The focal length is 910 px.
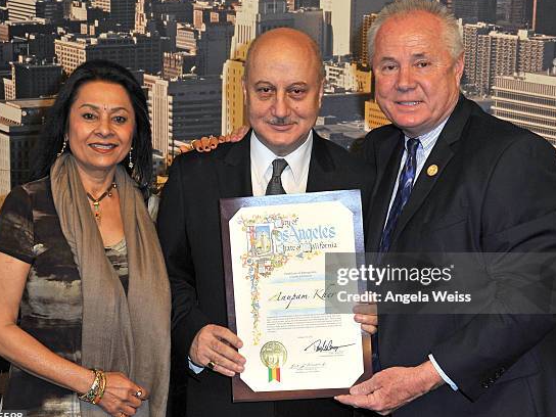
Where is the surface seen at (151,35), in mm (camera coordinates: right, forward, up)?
(-693, 4966, 950)

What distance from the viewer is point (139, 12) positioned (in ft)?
16.3

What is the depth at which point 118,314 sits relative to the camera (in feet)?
9.18

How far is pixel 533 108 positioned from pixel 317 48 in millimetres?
2604

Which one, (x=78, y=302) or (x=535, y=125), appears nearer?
(x=78, y=302)

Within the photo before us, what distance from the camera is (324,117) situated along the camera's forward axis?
16.5ft

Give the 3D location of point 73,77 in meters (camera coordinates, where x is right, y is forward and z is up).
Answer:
(-0.65, 2.87, 0.42)

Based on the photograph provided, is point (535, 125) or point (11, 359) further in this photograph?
point (535, 125)

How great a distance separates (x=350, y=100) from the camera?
4.96 m

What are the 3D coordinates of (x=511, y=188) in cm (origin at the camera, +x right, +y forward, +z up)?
(64, 248, 5)

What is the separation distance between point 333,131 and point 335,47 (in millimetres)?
458

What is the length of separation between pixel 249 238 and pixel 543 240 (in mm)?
817

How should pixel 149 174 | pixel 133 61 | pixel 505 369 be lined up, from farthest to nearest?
pixel 133 61, pixel 149 174, pixel 505 369

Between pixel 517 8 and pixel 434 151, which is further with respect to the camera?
pixel 517 8

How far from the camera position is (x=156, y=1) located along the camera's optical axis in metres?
4.97

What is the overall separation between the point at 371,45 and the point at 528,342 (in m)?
1.03

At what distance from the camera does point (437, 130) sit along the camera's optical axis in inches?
109

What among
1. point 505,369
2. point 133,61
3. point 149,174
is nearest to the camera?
point 505,369

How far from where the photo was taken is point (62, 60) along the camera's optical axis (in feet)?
16.0

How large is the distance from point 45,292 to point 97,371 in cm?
29

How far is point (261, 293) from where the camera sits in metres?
2.63

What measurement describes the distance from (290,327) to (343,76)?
8.48ft

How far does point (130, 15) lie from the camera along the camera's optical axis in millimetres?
4937
